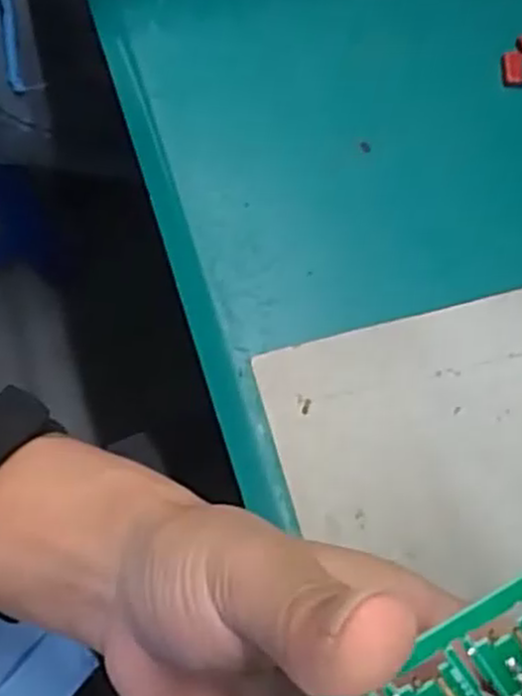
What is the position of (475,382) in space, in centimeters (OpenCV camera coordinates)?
(8.3, 1.3, 30.3)

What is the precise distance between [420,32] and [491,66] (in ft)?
0.117

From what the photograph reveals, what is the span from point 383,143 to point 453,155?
0.097ft

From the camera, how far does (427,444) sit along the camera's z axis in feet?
0.968

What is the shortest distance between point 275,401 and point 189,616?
11.6 centimetres

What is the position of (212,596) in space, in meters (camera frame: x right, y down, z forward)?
(-0.011, 0.057, 0.182)

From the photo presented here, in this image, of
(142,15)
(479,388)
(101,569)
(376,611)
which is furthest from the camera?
(142,15)

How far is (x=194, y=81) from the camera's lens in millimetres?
341

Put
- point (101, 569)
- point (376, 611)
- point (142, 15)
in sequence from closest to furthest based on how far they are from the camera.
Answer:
point (376, 611) → point (101, 569) → point (142, 15)

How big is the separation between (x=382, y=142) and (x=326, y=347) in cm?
9.9

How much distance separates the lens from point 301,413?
292mm

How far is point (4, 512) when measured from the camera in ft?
0.812

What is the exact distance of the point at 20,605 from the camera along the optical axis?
9.72 inches

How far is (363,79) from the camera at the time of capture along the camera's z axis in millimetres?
349

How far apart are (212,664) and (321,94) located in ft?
0.812

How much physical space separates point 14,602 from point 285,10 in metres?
0.273

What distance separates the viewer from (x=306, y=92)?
1.135 ft

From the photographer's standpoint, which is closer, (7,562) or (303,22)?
(7,562)

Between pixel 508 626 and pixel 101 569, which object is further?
pixel 101 569

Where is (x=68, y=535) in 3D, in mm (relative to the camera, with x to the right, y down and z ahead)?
(-57, 56, 237)

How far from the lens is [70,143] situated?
0.720 metres

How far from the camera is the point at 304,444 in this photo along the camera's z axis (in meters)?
0.290

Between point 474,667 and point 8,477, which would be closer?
point 474,667
